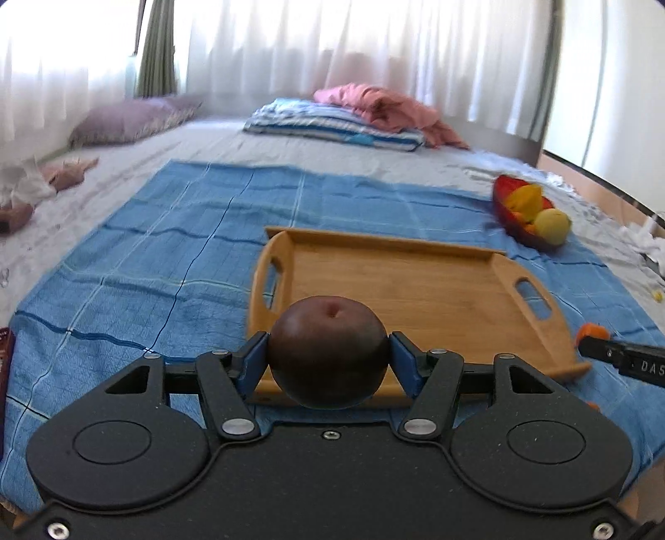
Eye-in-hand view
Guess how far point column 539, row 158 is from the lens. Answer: About 152.0 centimeters.
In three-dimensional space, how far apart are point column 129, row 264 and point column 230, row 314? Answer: Around 17.2 centimeters, point to point.
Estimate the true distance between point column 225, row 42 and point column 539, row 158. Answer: Looks like 194.9 centimeters.
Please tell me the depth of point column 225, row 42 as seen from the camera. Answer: Its depth is about 130.7 centimeters.
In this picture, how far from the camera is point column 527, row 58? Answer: 132.5 centimeters from the camera.
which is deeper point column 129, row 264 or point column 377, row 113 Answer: Point column 377, row 113 is the more distant one.
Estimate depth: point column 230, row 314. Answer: I'd say 29.6 centimeters.
